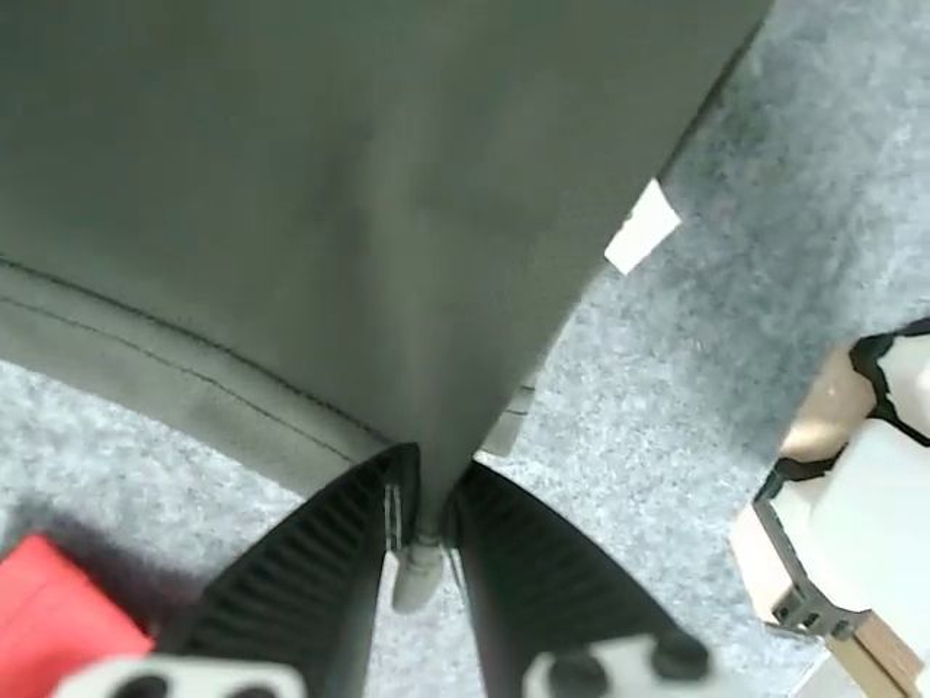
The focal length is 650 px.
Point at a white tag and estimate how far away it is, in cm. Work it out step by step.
Position in the image: (654, 218)
Edges: (608, 259), (667, 201)
Span in pixels = √((667 - 608)² + (259 - 201)²) = 83 px
True span ≈ 2.0 cm
Distance = focal length × true span / span in pixels = 650 × 2.0 / 83 = 15.7 cm
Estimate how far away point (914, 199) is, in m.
0.18
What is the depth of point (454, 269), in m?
0.14
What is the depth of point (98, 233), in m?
0.13
